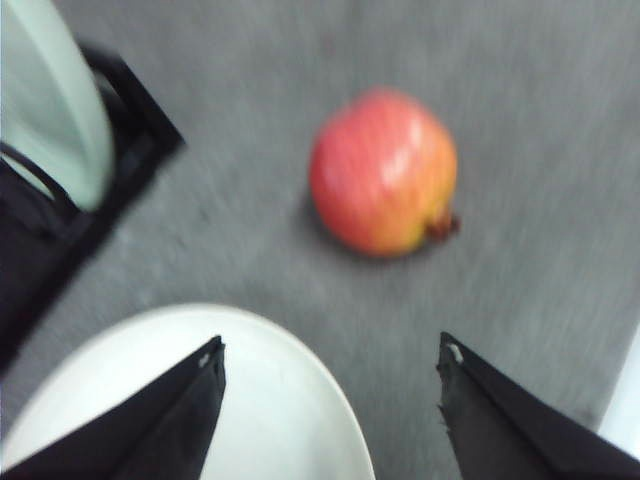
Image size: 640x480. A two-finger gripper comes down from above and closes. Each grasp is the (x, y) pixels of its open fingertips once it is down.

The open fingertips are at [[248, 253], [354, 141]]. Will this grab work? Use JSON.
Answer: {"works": false, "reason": "finger_hits_object"}

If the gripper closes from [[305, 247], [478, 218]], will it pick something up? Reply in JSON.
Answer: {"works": false, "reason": "slips"}

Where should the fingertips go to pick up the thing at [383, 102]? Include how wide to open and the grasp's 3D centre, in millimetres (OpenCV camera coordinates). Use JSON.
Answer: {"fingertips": [[301, 201], [466, 169]], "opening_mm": 90, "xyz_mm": [27, -29, 246]}

